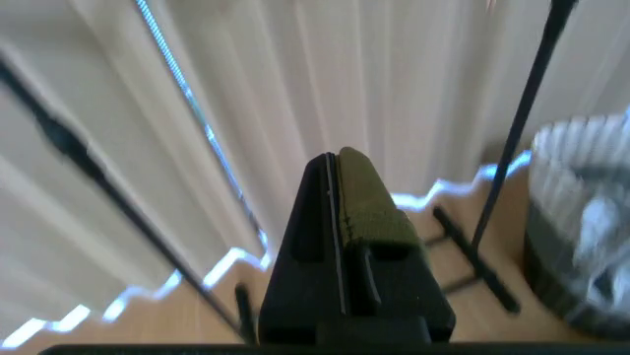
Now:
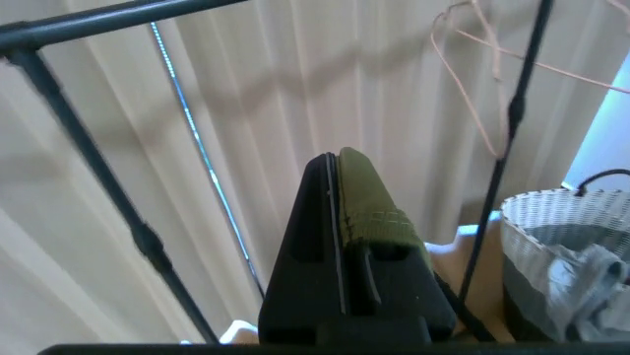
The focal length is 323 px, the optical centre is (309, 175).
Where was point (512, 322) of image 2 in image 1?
[530, 273]
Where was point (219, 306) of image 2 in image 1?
[214, 237]
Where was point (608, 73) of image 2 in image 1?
out of view
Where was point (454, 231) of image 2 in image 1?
[474, 170]
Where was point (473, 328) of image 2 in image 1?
[485, 276]
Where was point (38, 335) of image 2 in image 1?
[33, 252]
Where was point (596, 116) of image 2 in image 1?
out of view
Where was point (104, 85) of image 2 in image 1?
out of view
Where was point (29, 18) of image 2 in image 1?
out of view
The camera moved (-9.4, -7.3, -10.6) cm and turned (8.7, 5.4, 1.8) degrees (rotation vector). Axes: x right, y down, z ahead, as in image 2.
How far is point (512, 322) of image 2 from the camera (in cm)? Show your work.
Match in image 1: (530, 273)
Lens distortion: small
Corrected for the turn = (530, 273) rotated by (-8.7, -5.4, -1.8) degrees = (502, 315)
Parallax in x = 502 - 512 = -10 px
Pixels from centre = 502 - 309 = 193 px
Depth = (focal length * move right - pixels from centre * move ahead) / parallax = (323 * (-9.4) - 193 * (-10.6)) / (-10) = (-3036.2 - (-2045.8)) / (-10) = -990.4 / (-10) = 99.0 cm
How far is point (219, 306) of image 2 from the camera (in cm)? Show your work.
Match in image 1: (214, 237)
Lens distortion: small
Corrected for the turn = (214, 237) rotated by (-8.7, -5.4, -1.8) degrees = (178, 297)
Parallax in x = 178 - 219 = -41 px
Pixels from centre = 178 - 309 = -131 px
Depth = (focal length * move right - pixels from centre * move ahead) / parallax = (323 * (-9.4) - (-131) * (-10.6)) / (-41) = (-3036.2 - 1388.6) / (-41) = -4424.8 / (-41) = 107.9 cm
